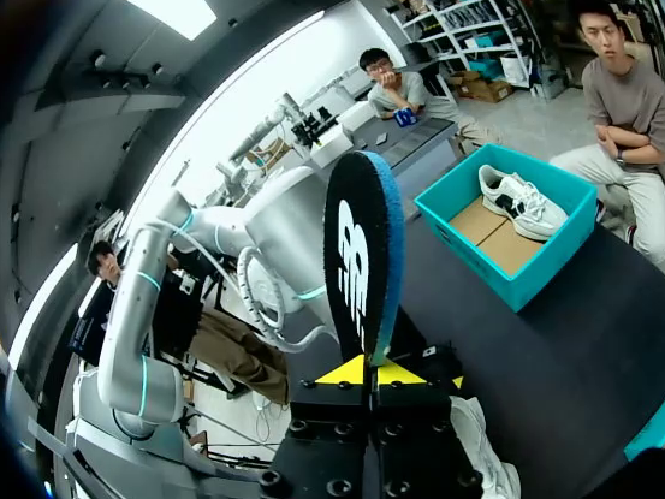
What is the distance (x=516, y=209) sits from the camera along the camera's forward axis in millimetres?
480

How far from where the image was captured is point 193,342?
1.347 metres

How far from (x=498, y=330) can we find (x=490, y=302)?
72 millimetres

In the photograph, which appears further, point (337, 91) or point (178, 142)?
point (178, 142)

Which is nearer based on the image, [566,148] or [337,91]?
[566,148]

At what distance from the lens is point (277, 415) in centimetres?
168.1

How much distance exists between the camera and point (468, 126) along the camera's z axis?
1.440 metres

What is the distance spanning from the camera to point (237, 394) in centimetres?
215.8

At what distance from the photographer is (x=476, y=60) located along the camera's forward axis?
2.439 metres

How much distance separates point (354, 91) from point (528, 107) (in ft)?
8.552

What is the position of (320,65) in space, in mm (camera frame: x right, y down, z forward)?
(-344, -3144, 3502)

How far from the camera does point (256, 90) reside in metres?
3.610

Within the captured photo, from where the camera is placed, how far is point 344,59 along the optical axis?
11.401 ft

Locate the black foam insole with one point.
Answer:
(362, 262)

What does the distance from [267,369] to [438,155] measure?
176.5 centimetres

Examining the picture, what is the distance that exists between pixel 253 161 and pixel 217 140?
33.36 inches

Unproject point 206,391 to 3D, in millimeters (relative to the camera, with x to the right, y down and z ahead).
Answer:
(-1789, 1838, 2714)

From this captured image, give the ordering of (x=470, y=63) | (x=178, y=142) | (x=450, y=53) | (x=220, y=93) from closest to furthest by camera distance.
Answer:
(x=470, y=63), (x=450, y=53), (x=220, y=93), (x=178, y=142)
